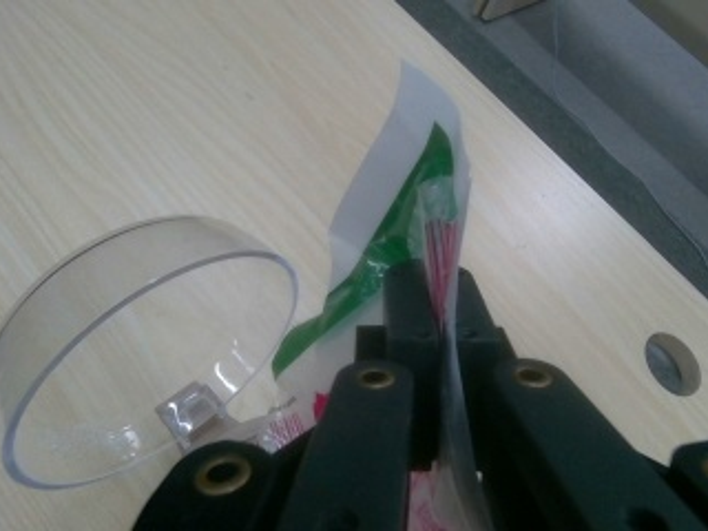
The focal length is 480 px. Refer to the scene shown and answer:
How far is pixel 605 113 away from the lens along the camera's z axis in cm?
151.8

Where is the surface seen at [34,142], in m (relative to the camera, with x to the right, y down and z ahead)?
(-0.197, -0.076, 0.303)

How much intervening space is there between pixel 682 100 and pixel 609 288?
5.786 feet

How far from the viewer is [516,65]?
1.509 metres

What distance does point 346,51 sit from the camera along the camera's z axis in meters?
0.415

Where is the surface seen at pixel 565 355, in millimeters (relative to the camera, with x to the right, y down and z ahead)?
(148, 63, 328)

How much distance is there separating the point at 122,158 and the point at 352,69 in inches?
7.86

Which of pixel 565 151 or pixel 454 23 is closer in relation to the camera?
pixel 565 151

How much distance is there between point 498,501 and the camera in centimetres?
6.9

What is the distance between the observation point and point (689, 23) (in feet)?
4.020

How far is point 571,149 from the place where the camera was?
1397 millimetres

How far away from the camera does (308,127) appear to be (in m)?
0.366

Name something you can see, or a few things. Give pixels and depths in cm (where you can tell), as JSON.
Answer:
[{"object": "wooden desk", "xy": [109, 122], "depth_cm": 32.4}, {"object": "clear round container", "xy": [147, 341]}]

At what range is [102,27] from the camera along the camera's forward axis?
0.359m

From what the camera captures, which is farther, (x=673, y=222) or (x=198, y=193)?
(x=673, y=222)

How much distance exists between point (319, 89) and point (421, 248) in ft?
1.025

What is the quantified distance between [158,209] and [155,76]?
114 millimetres

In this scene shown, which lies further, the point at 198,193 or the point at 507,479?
the point at 198,193
